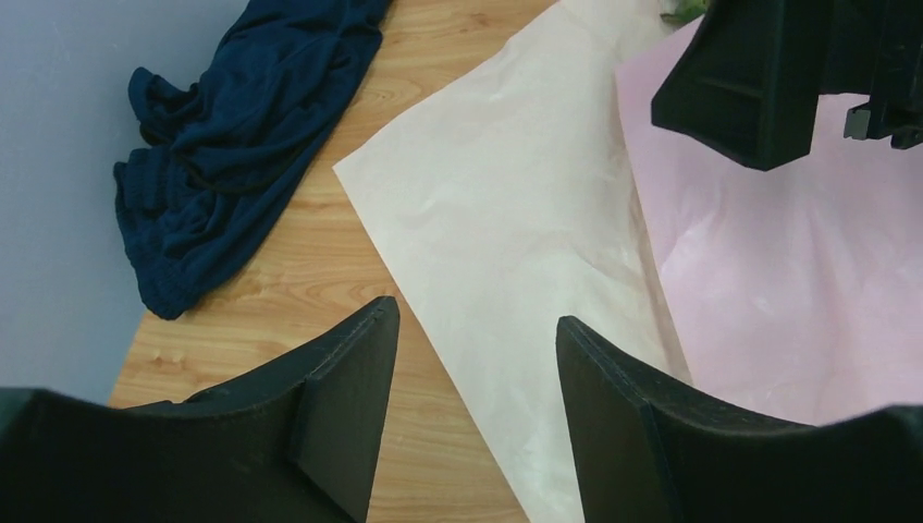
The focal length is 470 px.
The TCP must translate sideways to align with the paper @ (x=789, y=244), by 7 inches right.
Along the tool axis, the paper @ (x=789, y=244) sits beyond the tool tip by 4 inches.
